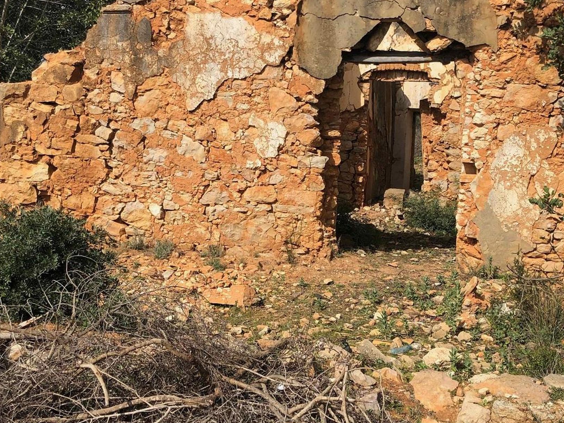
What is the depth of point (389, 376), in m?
4.266
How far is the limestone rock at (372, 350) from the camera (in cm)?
464.1
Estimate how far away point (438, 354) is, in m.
4.566
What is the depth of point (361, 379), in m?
4.023
